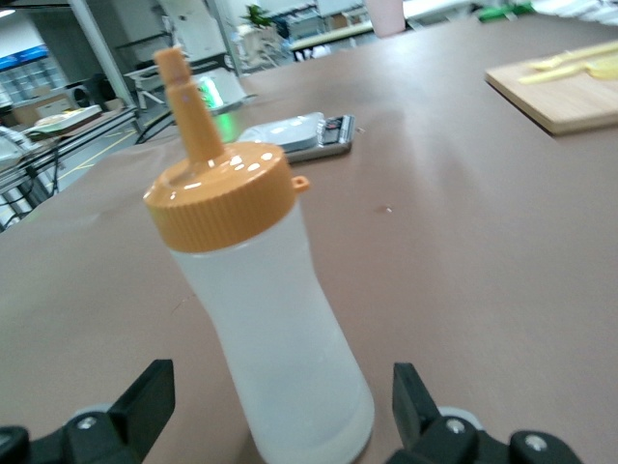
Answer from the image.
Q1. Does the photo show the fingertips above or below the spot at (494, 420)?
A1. above

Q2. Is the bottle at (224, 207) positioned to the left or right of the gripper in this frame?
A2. left

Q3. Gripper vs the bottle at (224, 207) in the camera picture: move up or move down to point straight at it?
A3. up

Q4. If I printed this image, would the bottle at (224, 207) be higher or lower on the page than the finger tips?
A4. higher

